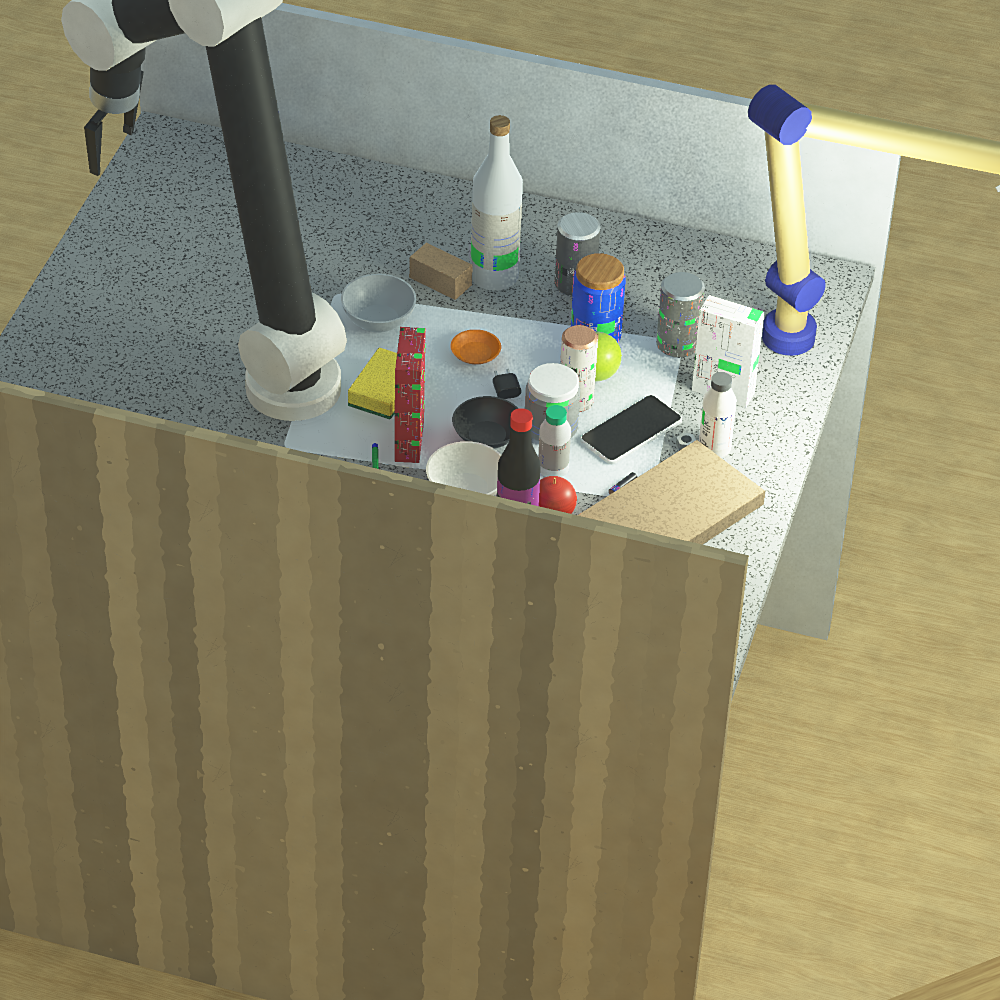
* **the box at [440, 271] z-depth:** 487 centimeters.
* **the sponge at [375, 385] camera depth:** 470 centimeters.
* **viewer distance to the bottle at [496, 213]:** 480 centimeters.
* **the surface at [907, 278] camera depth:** 631 centimeters.
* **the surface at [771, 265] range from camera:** 476 centimeters.
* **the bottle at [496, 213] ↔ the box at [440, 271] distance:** 14 centimeters.
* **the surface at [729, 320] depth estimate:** 463 centimeters.
